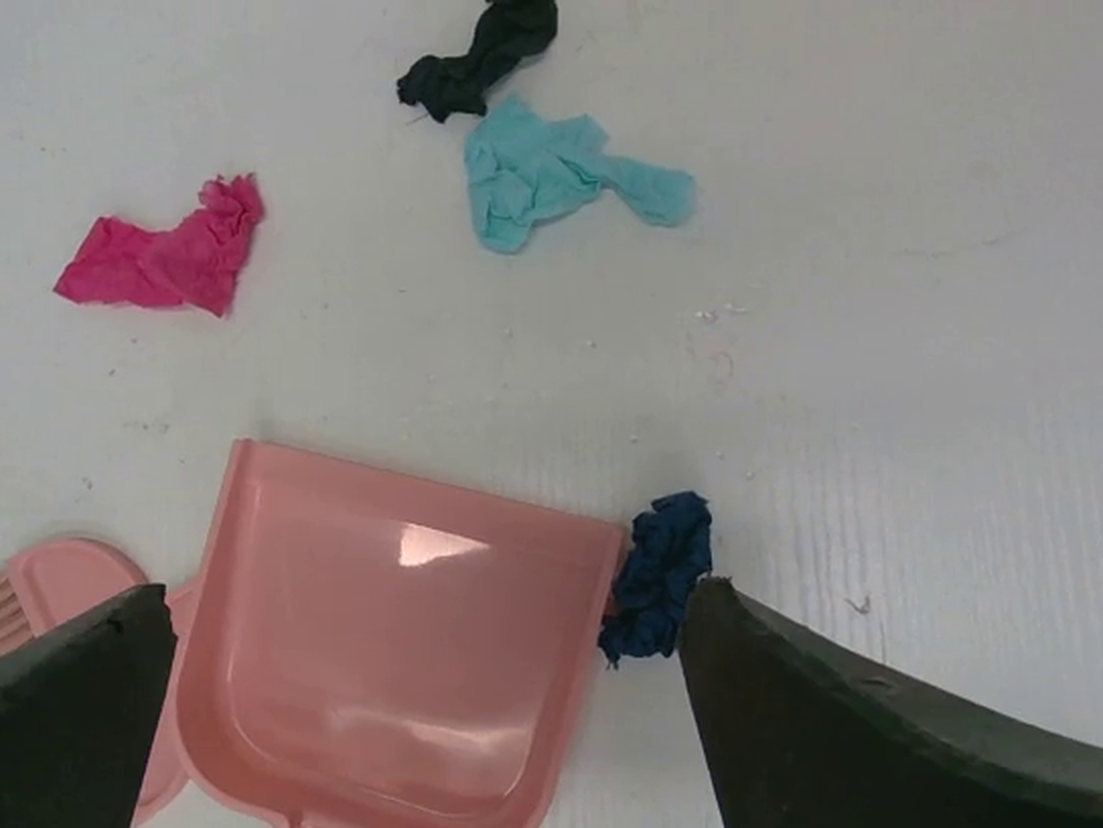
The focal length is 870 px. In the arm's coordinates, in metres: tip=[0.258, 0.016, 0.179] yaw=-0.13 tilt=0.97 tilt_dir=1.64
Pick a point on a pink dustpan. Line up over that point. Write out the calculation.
Pink dustpan: at (386, 660)
Spot straight below the gripper: (554, 572)
Error right in the image: about -0.062 m
Error up in the image: about -0.032 m
Image right, in the arm's axes = (cos(yaw), sin(yaw)) = (cos(-0.13), sin(-0.13)) = (0.992, -0.130)
Image up, in the arm's axes = (-sin(yaw), cos(yaw)) = (0.130, 0.992)
Move = error right * image right + error up * image up = -0.062 * (0.992, -0.130) + (-0.032) * (0.130, 0.992) = (-0.066, -0.024) m
New position = tip + move = (0.258, 0.016) + (-0.066, -0.024) = (0.192, -0.008) m
Distance to move = sqrt((-0.066)^2 + (-0.024)^2) = 0.070 m
Lined up before moving (within 0.02 m)? 0.070 >= 0.02, so no
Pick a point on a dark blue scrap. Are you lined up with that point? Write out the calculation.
Dark blue scrap: at (668, 563)
Spot straight below the gripper: (554, 572)
Error right in the image: about 0.039 m
Error up in the image: about 0.003 m
Image right, in the arm's axes = (cos(yaw), sin(yaw)) = (cos(-0.13), sin(-0.13)) = (0.992, -0.130)
Image up, in the arm's axes = (-sin(yaw), cos(yaw)) = (0.130, 0.992)
Move = error right * image right + error up * image up = 0.039 * (0.992, -0.130) + 0.003 * (0.130, 0.992) = (0.039, -0.002) m
New position = tip + move = (0.258, 0.016) + (0.039, -0.002) = (0.297, 0.014) m
Distance to move = sqrt(0.039^2 + (-0.002)^2) = 0.039 m
Lined up (within 0.02 m)? 0.039 >= 0.02, so no
